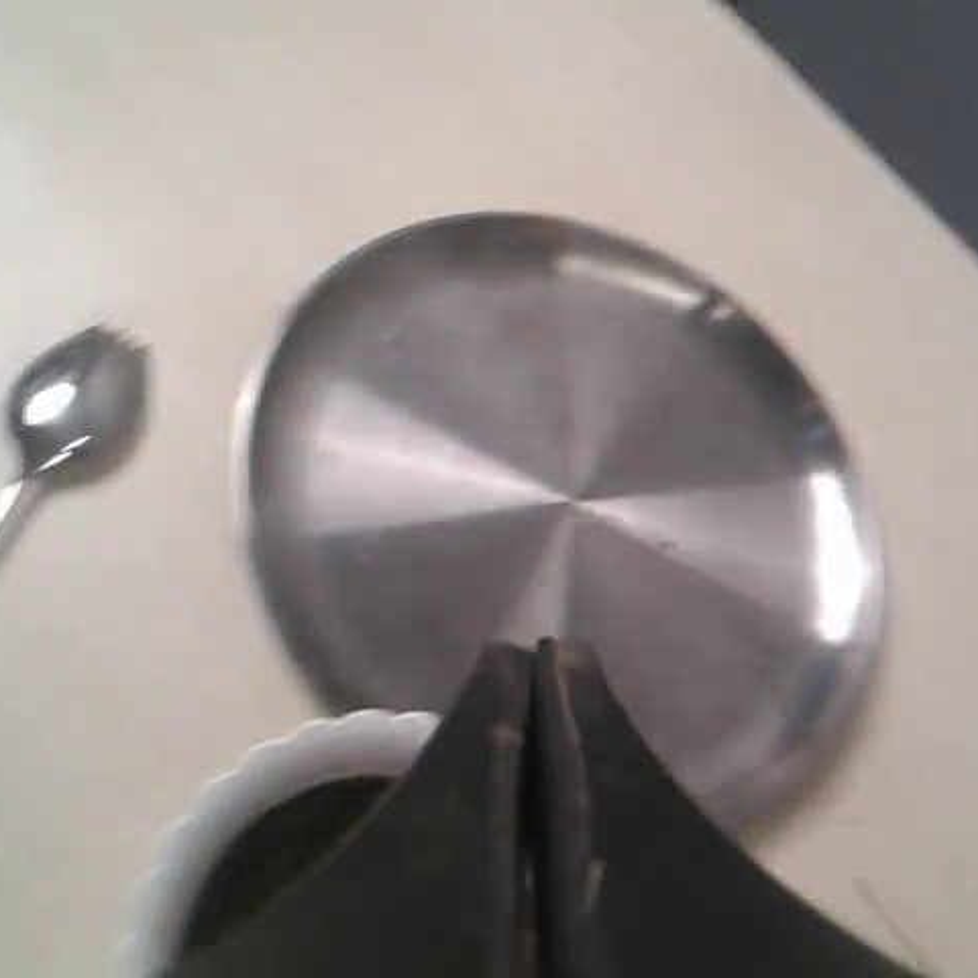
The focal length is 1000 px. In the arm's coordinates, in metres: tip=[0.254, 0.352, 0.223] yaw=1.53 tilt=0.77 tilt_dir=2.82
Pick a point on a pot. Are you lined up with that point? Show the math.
Pot: pixel (280, 785)
Going straight down, the gripper lands at: (353, 787)
Gap right in the picture ≈ -0.020 m
Gap up in the picture ≈ -0.001 m
Picture right, in the arm's axes = (cos(yaw), sin(yaw)) = (cos(1.53), sin(1.53)) = (0.041, 0.999)
Picture up, in the arm's axes = (-sin(yaw), cos(yaw)) = (-0.999, 0.041)
Move = gap right × picture right + gap up × picture up = -0.020 × (0.041, 0.999) + (-0.001) × (-0.999, 0.041) = (0.000, -0.020) m
Target = tip + move = (0.254, 0.352) + (0.000, -0.020) = (0.254, 0.332) m
Distance to move = √(0.000² + (-0.020)²) = 0.02000 m
Lined up (within 0.02 m)? 0.02000 ≥ 0.02, so no
